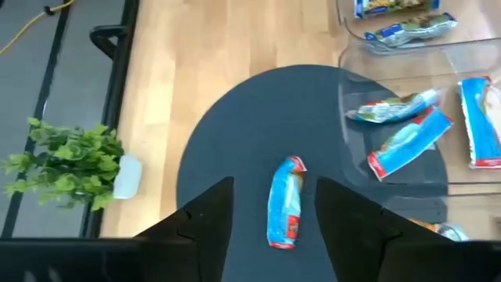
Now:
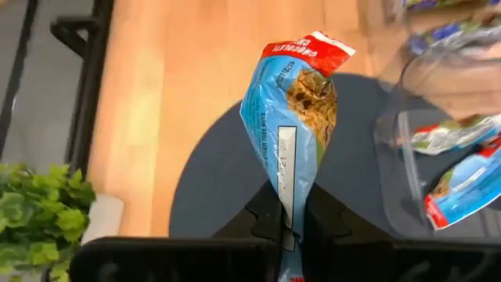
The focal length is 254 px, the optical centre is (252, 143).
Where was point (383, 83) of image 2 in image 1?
[345, 72]
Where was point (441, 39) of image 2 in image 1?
[388, 37]
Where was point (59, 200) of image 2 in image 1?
[100, 149]
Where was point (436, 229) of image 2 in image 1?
[379, 178]
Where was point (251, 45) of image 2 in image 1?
[243, 45]
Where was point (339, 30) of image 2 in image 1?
[313, 33]
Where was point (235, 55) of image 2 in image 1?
[230, 53]
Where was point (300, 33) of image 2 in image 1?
[282, 35]
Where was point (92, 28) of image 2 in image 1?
[121, 35]
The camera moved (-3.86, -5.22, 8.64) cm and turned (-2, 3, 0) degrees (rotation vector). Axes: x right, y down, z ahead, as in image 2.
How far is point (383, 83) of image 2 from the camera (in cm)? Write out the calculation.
Match in image 1: (345, 72)
Lens distortion: small
With the camera's turn undone = (345, 72) rotated by (2, -3, 0) degrees = (331, 64)
Shift in x = 331 − 383 = -52 px
Pixels from centre = 331 − 252 = 79 px
Depth = (focal length × move right − pixels from centre × move ahead) / shift = (254 × (-3.86) − 79 × 8.64) / (-52) = (-980.44 − 682.56) / (-52) = -1663 / (-52) = 32.0 cm
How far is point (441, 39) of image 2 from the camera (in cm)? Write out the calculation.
Match in image 1: (388, 37)
Lens distortion: small
With the camera's turn undone = (388, 37) rotated by (2, -3, 0) degrees = (373, 29)
Shift in x = 373 − 441 = -68 px
Pixels from centre = 373 − 252 = 121 px
Depth = (focal length × move right − pixels from centre × move ahead) / shift = (254 × (-3.86) − 121 × 8.64) / (-68) = (-980.44 − 1045.44) / (-68) = -2025.88 / (-68) = 29.8 cm
